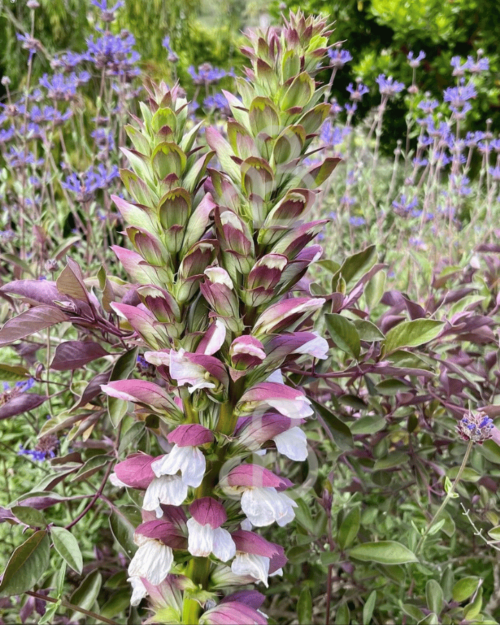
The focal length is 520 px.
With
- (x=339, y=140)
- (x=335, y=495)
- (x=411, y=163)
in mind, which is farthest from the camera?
(x=411, y=163)

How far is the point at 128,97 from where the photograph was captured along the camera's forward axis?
1578 mm

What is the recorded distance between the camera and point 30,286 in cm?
56

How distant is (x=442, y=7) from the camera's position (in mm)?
3768

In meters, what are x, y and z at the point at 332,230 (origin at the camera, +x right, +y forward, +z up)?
(0.32, 2.03, 0.32)

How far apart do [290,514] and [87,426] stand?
0.35m

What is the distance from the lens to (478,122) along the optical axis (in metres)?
4.61

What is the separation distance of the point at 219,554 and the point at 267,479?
70 mm

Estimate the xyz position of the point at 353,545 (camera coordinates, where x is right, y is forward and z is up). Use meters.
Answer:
(0.17, 0.87, -0.39)

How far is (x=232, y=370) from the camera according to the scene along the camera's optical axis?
411 mm

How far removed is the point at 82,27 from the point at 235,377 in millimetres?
4978

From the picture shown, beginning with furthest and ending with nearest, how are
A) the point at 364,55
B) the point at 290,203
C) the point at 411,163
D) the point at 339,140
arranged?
the point at 364,55 → the point at 411,163 → the point at 339,140 → the point at 290,203

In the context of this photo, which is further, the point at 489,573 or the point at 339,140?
the point at 339,140

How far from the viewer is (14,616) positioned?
3.33 feet

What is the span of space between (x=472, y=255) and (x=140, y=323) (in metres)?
1.04

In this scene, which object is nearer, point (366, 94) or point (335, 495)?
point (335, 495)

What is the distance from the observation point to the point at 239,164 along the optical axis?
414 mm

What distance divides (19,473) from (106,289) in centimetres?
87

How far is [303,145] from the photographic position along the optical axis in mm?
413

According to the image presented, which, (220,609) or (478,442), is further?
(478,442)

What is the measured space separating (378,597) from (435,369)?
1.43 ft

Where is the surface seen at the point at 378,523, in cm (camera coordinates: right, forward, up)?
(25, 102, -41)

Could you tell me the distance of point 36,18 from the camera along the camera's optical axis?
174 inches
